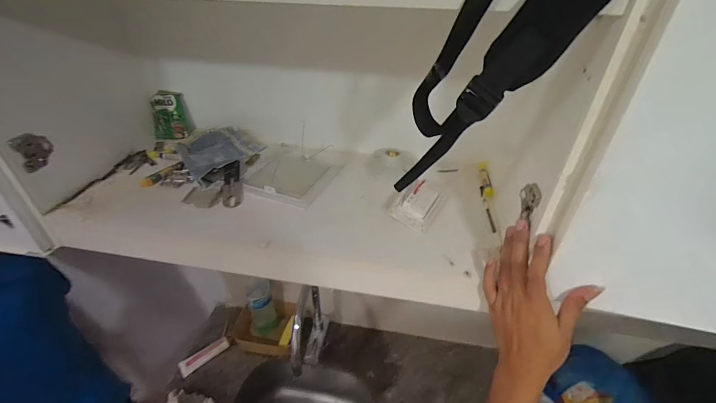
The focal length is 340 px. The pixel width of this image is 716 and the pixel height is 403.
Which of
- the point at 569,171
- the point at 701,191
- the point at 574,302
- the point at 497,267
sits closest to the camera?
the point at 569,171

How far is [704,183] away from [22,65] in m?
1.04

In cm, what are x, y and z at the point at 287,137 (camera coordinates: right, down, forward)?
(-17.5, -15.9, 84.1)

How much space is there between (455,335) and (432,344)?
0.08m

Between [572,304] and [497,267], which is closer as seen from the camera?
[572,304]

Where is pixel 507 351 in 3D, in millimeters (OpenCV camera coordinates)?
(188, 189, 429)

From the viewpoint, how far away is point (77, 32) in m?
0.59

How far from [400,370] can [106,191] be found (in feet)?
2.97

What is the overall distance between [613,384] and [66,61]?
1370 mm

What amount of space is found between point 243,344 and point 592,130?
1114 mm

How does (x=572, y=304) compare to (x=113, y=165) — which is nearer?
(x=572, y=304)

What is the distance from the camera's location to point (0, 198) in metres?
0.50

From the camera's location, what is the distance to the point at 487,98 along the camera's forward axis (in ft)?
0.94

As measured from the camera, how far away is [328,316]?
3.603ft

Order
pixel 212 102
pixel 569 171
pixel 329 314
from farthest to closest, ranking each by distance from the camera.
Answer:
pixel 329 314 → pixel 212 102 → pixel 569 171

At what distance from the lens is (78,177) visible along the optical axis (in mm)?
613

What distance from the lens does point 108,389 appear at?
1097mm

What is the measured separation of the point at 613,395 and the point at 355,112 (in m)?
0.93

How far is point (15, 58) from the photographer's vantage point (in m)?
0.52

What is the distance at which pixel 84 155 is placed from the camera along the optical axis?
62.9 cm

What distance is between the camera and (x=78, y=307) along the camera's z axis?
145.0 cm

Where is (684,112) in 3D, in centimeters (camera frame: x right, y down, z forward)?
(47.5, -12.9, 49.7)

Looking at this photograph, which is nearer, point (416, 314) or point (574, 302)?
point (574, 302)
